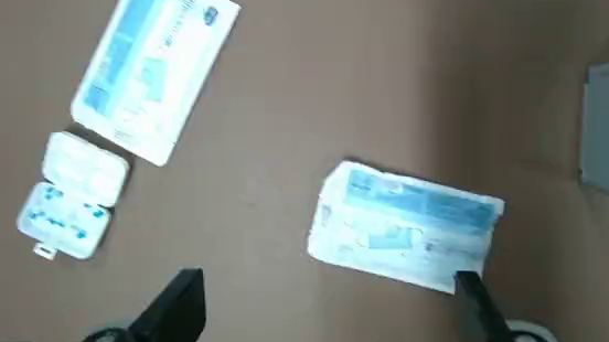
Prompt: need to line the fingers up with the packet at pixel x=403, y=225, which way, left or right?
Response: right

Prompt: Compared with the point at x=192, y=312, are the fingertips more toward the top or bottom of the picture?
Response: top

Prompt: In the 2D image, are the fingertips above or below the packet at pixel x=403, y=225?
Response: below

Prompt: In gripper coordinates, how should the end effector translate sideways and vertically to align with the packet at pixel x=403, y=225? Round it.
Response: 7 centimeters right and 12 centimeters down

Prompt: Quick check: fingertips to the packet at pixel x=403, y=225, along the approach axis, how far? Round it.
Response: 41 centimeters

